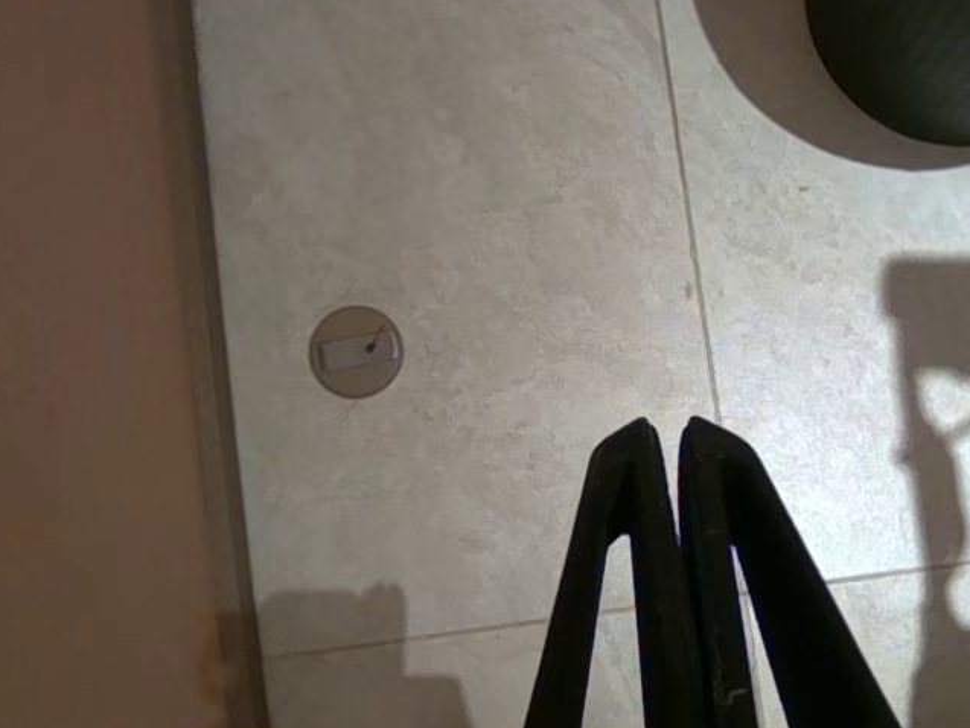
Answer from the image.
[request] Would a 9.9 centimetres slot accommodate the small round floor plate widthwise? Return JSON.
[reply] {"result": true}
